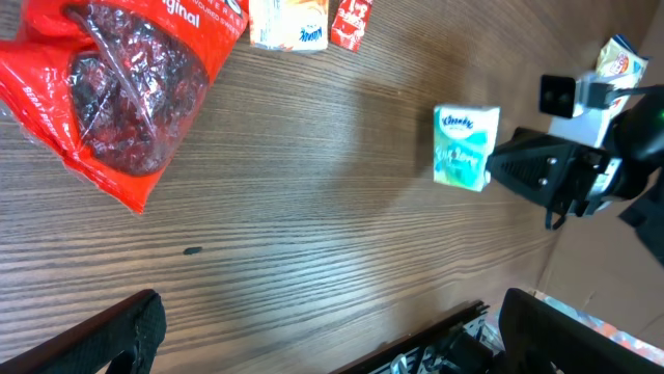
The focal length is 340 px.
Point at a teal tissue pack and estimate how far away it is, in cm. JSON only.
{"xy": [464, 124], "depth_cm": 30.8}
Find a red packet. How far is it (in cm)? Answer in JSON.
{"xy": [351, 20], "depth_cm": 25.9}
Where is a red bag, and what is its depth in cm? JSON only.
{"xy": [111, 63], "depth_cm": 13.7}
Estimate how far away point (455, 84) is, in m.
0.38
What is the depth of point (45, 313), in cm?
20.1
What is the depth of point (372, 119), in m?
0.32
